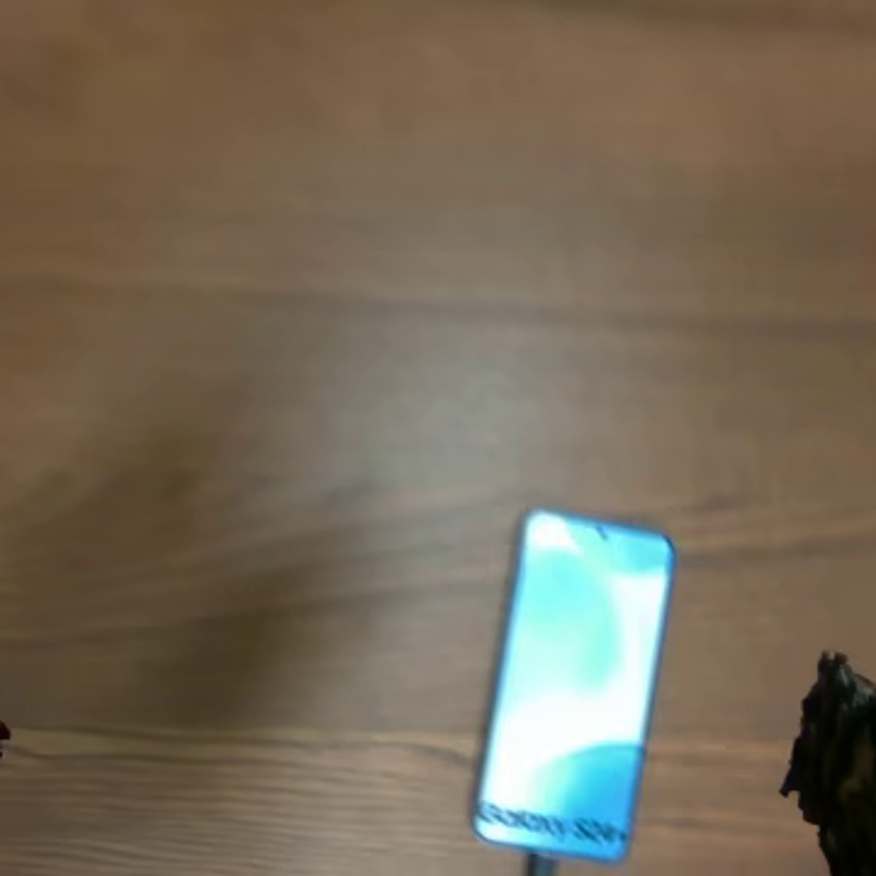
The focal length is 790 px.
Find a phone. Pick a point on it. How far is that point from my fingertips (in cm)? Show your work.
Where the fingertips would meet: pixel (364, 719), depth: about 9.5 cm
Phone: pixel (594, 563), depth: about 38.0 cm
Forward = object depth - fingertip depth = 38.0 - 9.5 = 28.5 cm
Right of the fingertips: about 10.8 cm
Down from the fingertips: about 2.6 cm
Distance = sqrt(forward^2 + right^2 + down^2) = sqrt(28.5^2 + 10.8^2 + 2.6^2) = 30.6 cm
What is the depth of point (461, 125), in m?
0.398
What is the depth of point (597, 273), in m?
0.399
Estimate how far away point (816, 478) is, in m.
0.401
